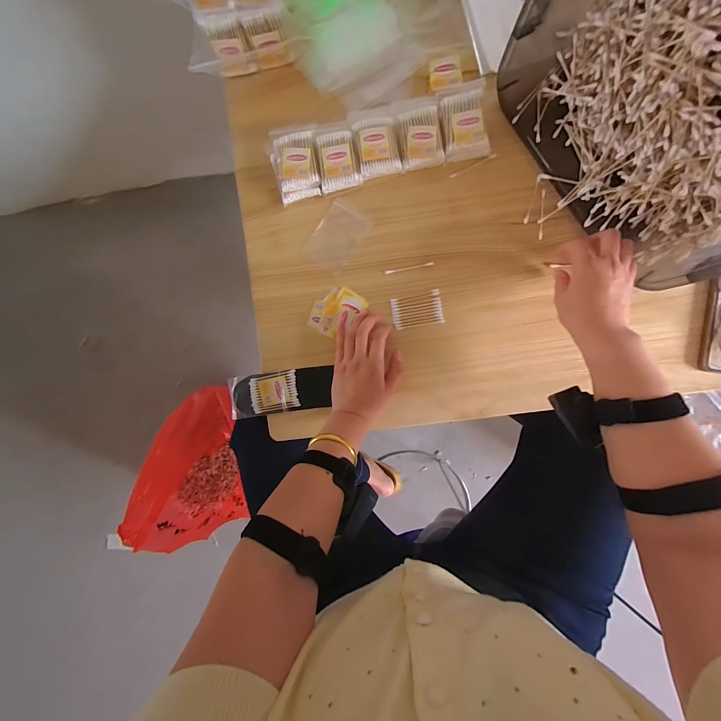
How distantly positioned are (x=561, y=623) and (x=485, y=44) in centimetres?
74.9

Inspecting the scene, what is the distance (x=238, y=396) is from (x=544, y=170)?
21.93 inches

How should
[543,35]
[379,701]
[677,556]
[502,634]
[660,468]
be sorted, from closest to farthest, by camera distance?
1. [379,701]
2. [502,634]
3. [677,556]
4. [660,468]
5. [543,35]

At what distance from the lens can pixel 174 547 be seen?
0.769 meters

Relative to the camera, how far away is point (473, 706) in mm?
168

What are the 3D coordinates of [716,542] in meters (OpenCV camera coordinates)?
(0.264, 0.135, 0.228)

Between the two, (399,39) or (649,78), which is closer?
(649,78)

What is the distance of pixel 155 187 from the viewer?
1064 millimetres

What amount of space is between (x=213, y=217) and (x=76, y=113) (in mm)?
457

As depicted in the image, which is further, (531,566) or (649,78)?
(531,566)

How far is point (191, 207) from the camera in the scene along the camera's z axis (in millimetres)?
1168

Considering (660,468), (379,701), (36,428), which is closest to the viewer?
(379,701)

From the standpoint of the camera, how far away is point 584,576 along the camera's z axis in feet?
1.308

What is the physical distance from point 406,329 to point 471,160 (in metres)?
0.257

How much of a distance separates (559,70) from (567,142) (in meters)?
0.089

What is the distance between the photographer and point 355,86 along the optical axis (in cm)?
46.2

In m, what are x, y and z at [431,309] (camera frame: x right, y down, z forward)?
(0.105, -0.075, 0.453)

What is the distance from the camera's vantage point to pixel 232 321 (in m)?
1.309

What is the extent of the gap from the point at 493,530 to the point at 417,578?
0.210 metres

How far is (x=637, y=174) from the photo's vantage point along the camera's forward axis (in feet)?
1.241

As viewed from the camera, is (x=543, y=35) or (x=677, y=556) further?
(x=543, y=35)

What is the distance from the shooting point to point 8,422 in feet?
2.061

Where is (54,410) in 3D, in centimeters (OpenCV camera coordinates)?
(-77.5, 12.7, 78.1)
